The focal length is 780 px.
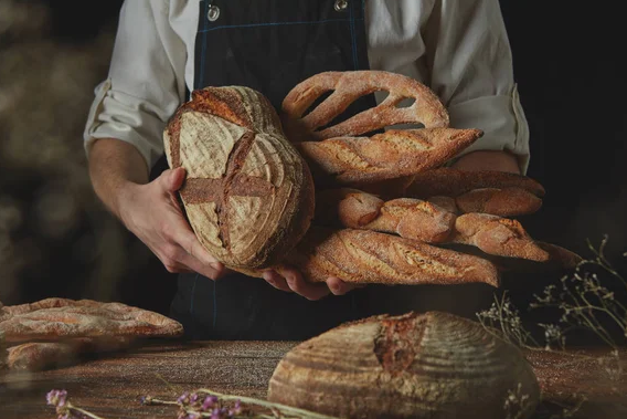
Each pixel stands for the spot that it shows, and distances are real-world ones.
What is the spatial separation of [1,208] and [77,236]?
1.57ft

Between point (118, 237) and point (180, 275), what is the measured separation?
32 cm

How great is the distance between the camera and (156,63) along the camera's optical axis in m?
1.93

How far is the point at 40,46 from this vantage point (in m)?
1.53

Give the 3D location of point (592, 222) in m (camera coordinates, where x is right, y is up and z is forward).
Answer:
(0.82, -0.04, 2.31)

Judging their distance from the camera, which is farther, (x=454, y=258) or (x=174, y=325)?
(x=174, y=325)

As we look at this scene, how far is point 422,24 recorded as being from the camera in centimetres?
176

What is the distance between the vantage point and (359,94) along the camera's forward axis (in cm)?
138

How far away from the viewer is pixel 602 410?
96 cm

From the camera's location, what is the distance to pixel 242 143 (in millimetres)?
1219

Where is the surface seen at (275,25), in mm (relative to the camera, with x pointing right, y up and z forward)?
(-83, 400, 1706)

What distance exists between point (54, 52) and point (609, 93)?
5.08 feet

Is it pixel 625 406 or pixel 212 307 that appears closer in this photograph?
pixel 625 406

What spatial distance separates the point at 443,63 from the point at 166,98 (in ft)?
2.26

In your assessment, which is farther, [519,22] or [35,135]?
[519,22]

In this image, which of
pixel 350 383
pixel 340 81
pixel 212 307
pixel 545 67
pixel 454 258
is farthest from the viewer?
pixel 545 67

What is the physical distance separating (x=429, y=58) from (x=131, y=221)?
79 cm

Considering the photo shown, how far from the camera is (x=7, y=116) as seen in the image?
1.52 m

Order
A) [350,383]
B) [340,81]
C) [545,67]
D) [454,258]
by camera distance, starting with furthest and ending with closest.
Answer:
[545,67] > [340,81] > [454,258] > [350,383]

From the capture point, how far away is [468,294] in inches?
77.3

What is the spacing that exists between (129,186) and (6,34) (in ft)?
1.31

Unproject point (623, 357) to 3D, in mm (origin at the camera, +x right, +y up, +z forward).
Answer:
(516, -247, 1303)

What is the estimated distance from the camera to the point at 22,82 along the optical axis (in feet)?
5.11
